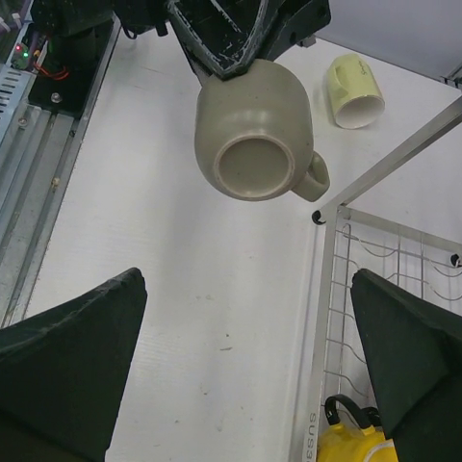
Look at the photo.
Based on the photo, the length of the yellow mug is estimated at 122 millimetres.
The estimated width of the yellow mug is 78 millimetres.
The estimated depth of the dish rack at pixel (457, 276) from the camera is 619 millimetres.
